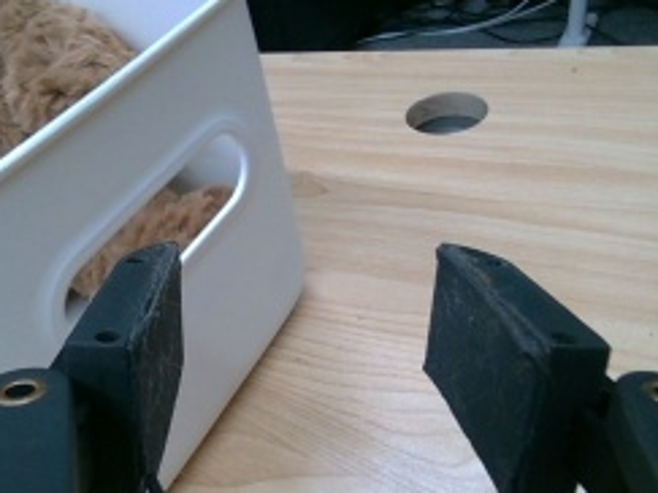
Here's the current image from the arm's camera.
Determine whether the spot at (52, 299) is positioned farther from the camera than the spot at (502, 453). yes
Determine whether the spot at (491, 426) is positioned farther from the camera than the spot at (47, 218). no
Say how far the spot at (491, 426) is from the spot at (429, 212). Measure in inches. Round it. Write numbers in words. nine inches
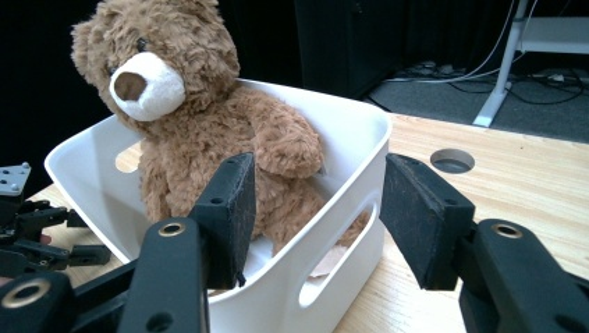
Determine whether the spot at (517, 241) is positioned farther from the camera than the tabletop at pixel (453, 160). no
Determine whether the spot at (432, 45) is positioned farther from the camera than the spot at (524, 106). yes
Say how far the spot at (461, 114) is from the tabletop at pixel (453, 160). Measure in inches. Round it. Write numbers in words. fifty-two inches
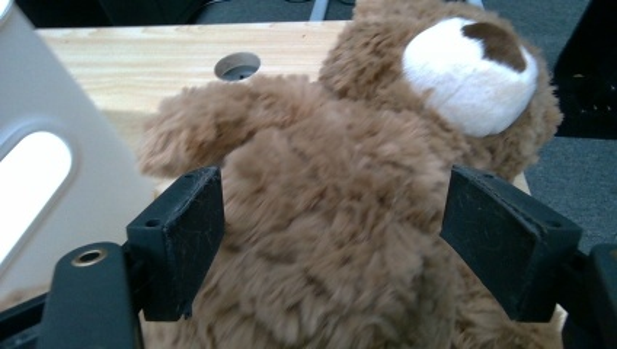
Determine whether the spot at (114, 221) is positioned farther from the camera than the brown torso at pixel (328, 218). yes
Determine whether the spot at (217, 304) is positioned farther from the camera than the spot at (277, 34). no
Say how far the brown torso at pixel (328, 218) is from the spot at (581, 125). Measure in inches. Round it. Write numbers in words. fifty-five inches
